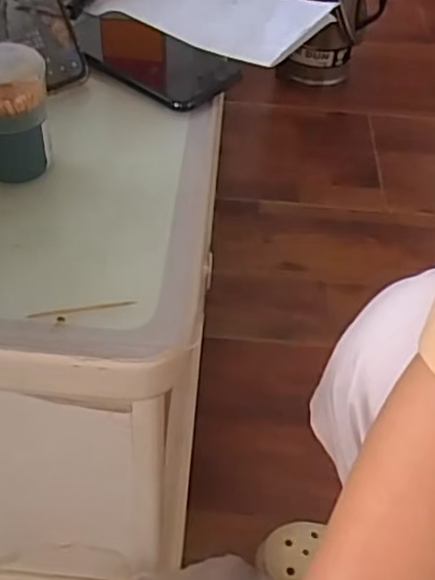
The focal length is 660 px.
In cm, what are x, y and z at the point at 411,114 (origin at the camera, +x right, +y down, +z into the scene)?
(39.0, -35.5, 132.7)

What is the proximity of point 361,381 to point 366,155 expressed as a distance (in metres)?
0.958

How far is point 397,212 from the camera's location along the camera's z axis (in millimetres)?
1122

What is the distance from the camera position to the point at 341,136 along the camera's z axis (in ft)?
4.134

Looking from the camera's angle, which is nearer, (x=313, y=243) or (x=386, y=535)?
(x=386, y=535)

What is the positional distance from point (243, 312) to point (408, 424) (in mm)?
702

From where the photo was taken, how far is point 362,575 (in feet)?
0.742

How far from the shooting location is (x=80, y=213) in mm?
396

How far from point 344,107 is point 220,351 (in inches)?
26.06

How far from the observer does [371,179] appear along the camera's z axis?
1180 millimetres

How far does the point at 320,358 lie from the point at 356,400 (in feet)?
1.922

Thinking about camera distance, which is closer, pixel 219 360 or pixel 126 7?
pixel 126 7

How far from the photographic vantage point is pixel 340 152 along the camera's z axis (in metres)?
1.227

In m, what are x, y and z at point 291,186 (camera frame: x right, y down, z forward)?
(0.128, -0.181, 1.147)

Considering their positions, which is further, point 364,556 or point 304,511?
point 304,511

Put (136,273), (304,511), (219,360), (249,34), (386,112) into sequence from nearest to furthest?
(136,273), (249,34), (304,511), (219,360), (386,112)

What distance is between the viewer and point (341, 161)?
121.2 centimetres

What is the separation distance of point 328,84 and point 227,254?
0.529 metres

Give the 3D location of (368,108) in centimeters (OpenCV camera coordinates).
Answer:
(30.3, -36.5, 132.0)

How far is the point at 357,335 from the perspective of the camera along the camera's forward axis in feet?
1.193

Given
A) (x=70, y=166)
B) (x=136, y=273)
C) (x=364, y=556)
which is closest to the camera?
(x=364, y=556)

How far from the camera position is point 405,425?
24.7 cm

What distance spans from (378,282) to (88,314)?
75.8cm
